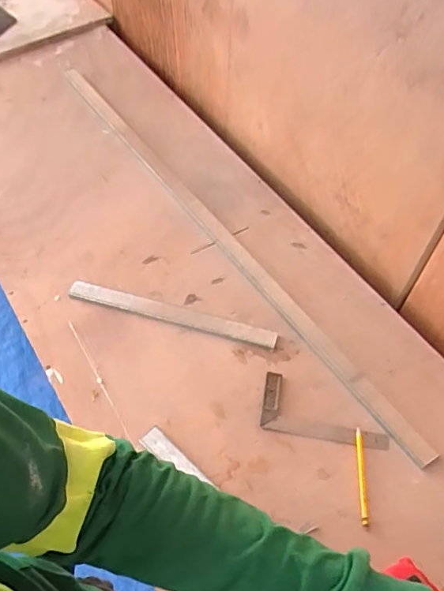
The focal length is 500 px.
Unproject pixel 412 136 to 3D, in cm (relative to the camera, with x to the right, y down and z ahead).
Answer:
(27.2, -22.3, 79.7)

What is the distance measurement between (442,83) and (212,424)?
564mm

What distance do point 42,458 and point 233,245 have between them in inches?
28.37

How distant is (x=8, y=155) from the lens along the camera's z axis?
119.1 cm

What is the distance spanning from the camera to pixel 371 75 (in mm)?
810

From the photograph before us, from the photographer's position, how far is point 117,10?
4.373 feet

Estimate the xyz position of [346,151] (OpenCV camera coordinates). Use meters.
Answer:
(0.206, -0.235, 0.915)

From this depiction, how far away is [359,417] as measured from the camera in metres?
0.785

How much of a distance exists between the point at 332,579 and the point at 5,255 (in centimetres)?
85.5

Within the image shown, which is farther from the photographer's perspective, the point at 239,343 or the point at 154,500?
the point at 239,343

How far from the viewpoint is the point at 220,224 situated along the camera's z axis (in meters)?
1.021

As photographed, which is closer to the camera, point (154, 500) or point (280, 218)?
point (154, 500)

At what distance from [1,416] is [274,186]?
92.5 cm

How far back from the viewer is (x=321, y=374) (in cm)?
83.7

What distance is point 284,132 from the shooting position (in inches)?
40.53

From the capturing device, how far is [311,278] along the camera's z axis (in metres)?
0.948

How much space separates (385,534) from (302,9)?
2.634ft

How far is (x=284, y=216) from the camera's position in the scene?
104.9 centimetres

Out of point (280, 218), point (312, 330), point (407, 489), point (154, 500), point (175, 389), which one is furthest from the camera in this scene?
point (280, 218)

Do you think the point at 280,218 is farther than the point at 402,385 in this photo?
Yes

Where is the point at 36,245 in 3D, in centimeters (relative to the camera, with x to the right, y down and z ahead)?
(-35.8, -9.3, 95.9)

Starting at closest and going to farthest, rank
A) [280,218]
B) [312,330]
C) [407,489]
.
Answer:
1. [407,489]
2. [312,330]
3. [280,218]

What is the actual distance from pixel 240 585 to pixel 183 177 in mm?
898
